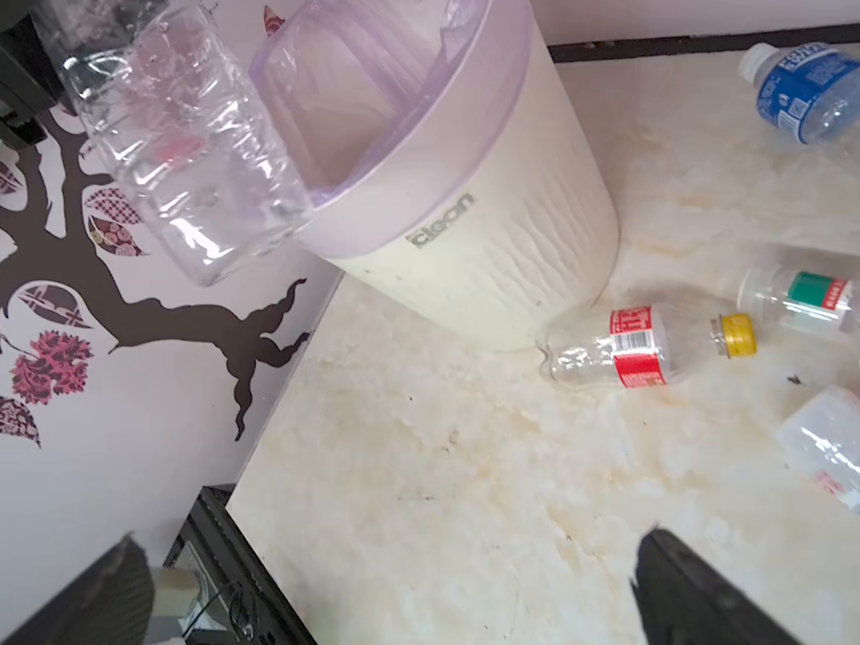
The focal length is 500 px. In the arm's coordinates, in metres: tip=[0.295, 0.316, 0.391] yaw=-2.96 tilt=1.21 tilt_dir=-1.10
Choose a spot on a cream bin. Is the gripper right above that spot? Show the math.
Cream bin: at (508, 238)
Where the gripper would land: (726, 637)
Gap right in the picture ≈ -0.035 m
Gap up in the picture ≈ 0.225 m
Picture right, in the arm's axes = (cos(yaw), sin(yaw)) = (cos(-2.96), sin(-2.96)) = (-0.984, -0.181)
Picture up, in the arm's axes = (-sin(yaw), cos(yaw)) = (0.181, -0.984)
Move = gap right × picture right + gap up × picture up = -0.035 × (-0.984, -0.181) + 0.225 × (0.181, -0.984) = (0.075, -0.215) m
Goal = tip + move = (0.295, 0.316) + (0.075, -0.215) = (0.370, 0.101) m
Length of the move = √(0.075² + (-0.215)²) = 0.228 m
Lined up (within 0.02 m)? 0.228 ≥ 0.02, so no
